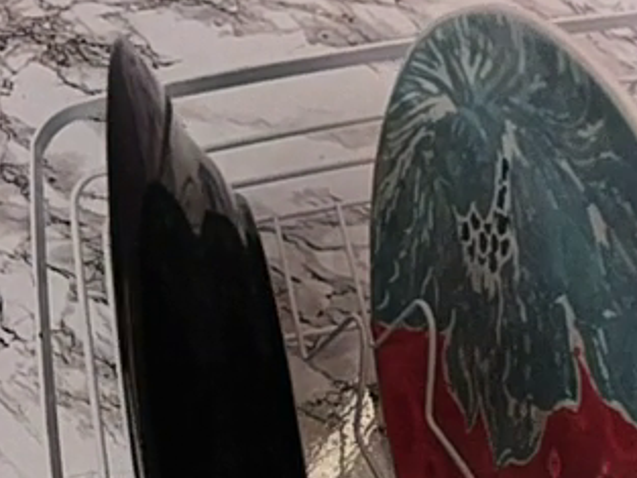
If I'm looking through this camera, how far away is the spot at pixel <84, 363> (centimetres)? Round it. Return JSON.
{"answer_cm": 33}

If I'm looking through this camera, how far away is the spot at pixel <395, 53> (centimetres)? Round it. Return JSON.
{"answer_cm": 41}

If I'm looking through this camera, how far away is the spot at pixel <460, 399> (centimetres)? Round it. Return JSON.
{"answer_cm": 25}

